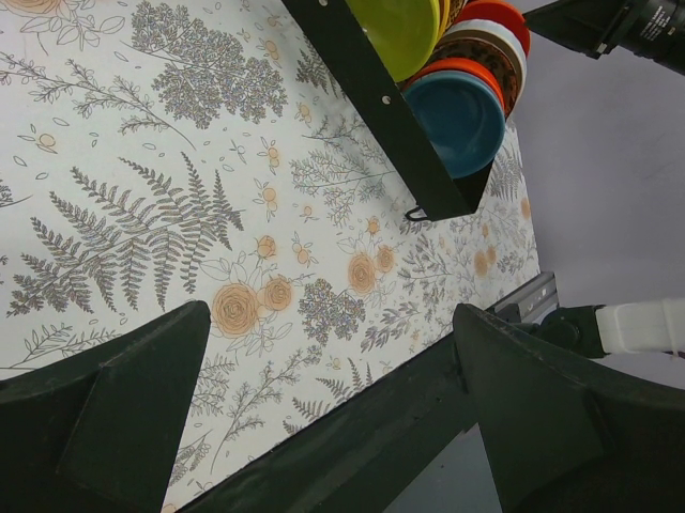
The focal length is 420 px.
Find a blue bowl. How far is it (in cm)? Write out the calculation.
Position in the image: (460, 114)
Edges: (435, 72), (488, 162)
Apparent span = √((488 − 435)² + (162 − 72)²) = 104 px
True span ≈ 10.8 cm
Distance from the camera = focal length × true span / apparent span = 420 × 10.8 / 104 = 43.6 cm
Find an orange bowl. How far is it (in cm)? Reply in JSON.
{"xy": [474, 68], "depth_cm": 40.0}
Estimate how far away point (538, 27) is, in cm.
45.5
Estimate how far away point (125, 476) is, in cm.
9.2
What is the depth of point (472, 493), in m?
0.530
